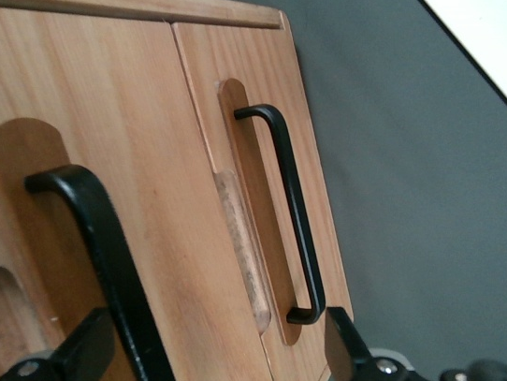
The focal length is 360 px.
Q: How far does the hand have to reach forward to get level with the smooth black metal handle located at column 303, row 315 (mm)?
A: Around 115mm forward.
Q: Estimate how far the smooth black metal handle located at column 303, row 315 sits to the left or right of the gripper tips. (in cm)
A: It's 5.9cm right.
